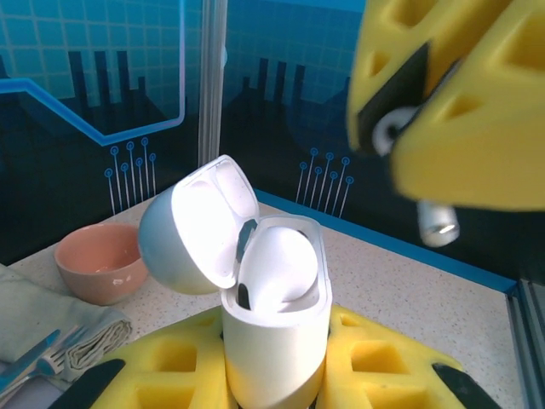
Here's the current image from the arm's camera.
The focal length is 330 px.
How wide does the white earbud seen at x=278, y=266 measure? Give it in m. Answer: about 0.016 m
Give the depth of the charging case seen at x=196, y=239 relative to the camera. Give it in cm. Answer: about 6.5 cm
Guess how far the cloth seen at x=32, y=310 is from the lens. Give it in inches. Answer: about 15.8 in
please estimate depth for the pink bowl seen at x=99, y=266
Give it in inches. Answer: about 19.2 in
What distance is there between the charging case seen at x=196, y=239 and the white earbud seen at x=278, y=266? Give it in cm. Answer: about 1.7 cm
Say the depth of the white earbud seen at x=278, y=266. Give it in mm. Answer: about 67 mm
